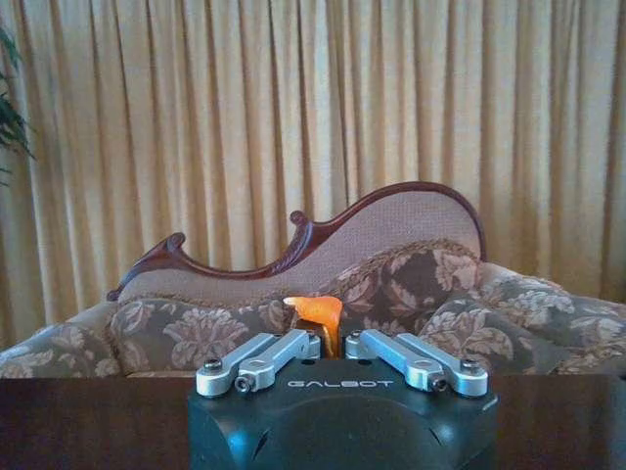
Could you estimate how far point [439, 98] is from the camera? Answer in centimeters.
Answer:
211.6 cm
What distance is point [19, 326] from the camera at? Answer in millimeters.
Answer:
2367 mm
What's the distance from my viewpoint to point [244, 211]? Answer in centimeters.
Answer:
221.9 cm
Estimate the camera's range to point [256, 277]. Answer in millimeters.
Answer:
1723 mm
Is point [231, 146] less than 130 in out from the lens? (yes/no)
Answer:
Yes
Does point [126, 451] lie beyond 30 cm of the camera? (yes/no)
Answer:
Yes
